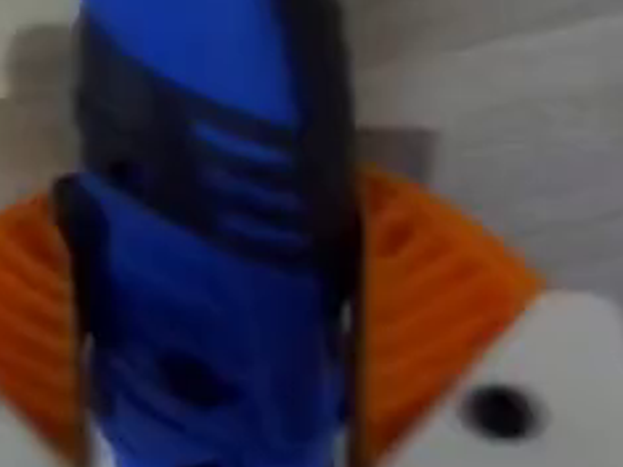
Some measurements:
> How far is the surface at (200,333) from where the picture was taken?
[a] 295 mm [b] 189 mm [c] 78 mm [d] 121 mm
[b] 189 mm
> How far off is the surface at (186,213) from whoever took this picture?
[a] 296 mm [b] 180 mm
[b] 180 mm
> Can you tell me which is farther away, the surface at (173,57) or the surface at (452,96)?
[a] the surface at (173,57) [b] the surface at (452,96)
[b] the surface at (452,96)
> Please tell me the depth of the surface at (139,133) as seen from the camera.
[a] 175 mm [b] 335 mm
[a] 175 mm
